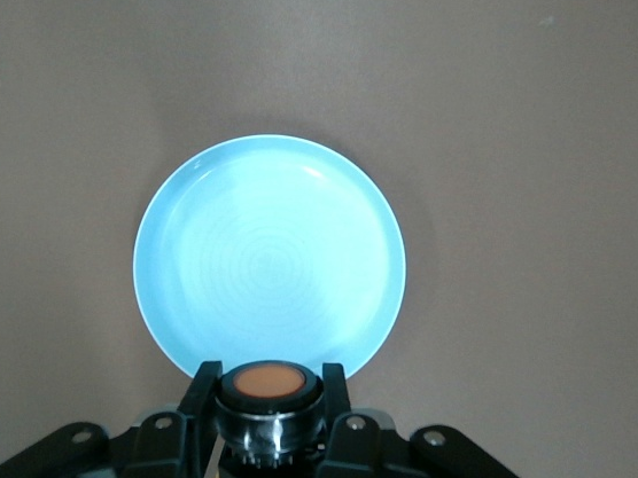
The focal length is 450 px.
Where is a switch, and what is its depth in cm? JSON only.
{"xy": [269, 386], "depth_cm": 14.3}
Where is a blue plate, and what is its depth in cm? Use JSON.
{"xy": [269, 256], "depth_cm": 31.9}
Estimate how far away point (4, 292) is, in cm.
32.1
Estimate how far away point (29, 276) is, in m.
0.320
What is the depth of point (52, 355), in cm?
32.8
